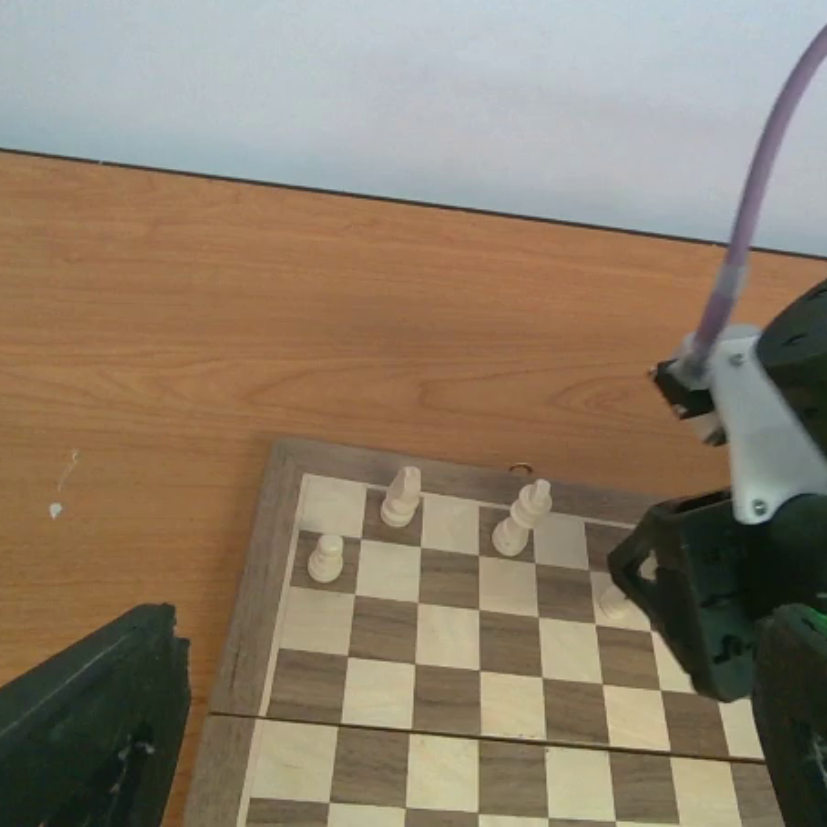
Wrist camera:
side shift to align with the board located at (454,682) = left 0.3 inches
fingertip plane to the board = 6.5 inches
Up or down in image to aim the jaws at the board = down
